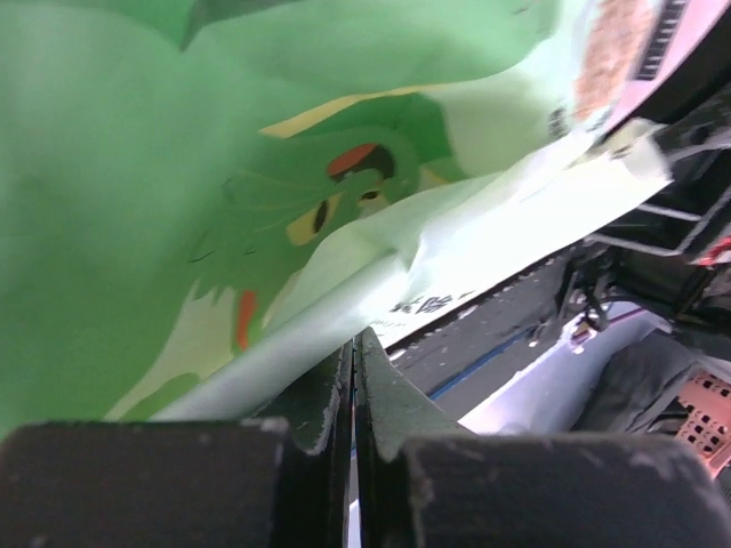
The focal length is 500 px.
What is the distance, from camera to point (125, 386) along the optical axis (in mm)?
169

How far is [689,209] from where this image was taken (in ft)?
0.732

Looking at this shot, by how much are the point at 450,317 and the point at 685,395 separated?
646 millimetres

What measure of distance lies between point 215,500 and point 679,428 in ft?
2.930

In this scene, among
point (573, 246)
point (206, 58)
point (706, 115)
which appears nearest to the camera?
point (206, 58)

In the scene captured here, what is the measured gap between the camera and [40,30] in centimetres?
10.7

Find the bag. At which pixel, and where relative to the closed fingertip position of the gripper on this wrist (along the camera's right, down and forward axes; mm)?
[90, 170], offset (-69, -47, -21)

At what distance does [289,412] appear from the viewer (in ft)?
0.274

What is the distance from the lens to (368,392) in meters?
0.092

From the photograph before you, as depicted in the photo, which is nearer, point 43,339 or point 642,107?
point 43,339

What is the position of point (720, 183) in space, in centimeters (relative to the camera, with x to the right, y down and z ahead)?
(15.1, -3.9, 21.1)

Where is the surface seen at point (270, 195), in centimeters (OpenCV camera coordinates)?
(-3.3, -2.7, 17.1)

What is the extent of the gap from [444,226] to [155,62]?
0.086m

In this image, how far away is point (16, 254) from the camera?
0.126m

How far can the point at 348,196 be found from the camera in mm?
191

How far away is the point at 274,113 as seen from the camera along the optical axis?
0.513 ft

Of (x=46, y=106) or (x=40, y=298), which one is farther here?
(x=40, y=298)

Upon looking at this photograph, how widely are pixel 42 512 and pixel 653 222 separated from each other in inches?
10.51
